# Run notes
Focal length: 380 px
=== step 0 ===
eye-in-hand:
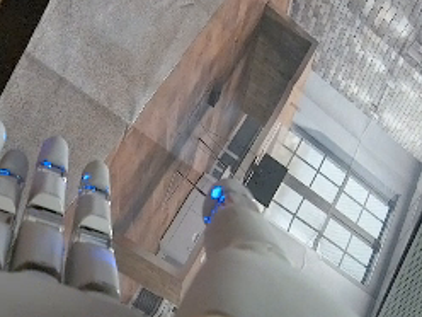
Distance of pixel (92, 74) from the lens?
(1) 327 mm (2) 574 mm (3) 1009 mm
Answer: 2
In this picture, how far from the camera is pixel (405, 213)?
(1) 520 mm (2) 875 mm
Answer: 2
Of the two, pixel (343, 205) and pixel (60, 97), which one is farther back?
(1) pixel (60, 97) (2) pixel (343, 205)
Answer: 2
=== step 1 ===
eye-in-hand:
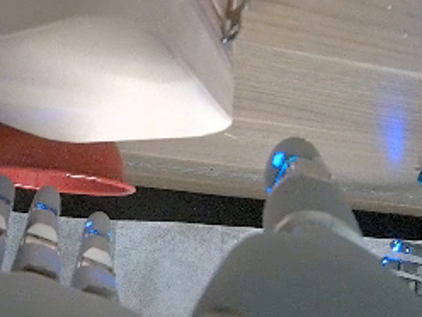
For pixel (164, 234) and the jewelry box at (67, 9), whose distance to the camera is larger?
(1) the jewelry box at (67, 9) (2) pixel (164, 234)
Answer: 2
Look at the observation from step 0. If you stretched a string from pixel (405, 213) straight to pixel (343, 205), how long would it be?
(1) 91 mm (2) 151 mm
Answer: 2
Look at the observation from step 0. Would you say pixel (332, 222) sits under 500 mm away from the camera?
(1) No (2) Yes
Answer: 1
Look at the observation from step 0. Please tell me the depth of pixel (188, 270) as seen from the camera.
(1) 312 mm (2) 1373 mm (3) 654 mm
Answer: 3
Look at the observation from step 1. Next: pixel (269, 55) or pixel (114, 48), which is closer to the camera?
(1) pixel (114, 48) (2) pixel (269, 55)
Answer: 1
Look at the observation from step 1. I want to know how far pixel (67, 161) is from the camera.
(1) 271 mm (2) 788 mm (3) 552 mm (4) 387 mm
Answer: 1
